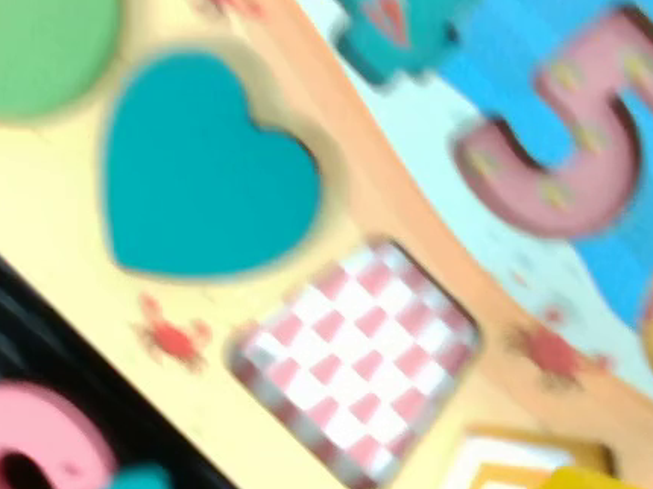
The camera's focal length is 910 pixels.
| the teal heart located at (213, 193) distance from viewpoint | 14.7 cm |
| the teal heart located at (213, 193) width, estimated | 3.4 cm |
